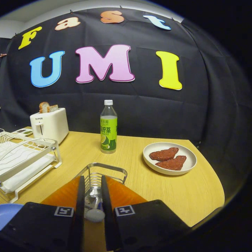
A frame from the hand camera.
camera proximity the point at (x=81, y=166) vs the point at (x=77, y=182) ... the point at (x=77, y=182)
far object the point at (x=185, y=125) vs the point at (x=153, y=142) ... the point at (x=185, y=125)
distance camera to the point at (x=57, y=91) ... 59.1 centimeters
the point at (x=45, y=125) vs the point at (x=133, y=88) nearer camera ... the point at (x=45, y=125)
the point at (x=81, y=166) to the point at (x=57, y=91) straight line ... 56.2 centimeters
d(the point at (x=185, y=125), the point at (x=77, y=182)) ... 74.7 centimeters
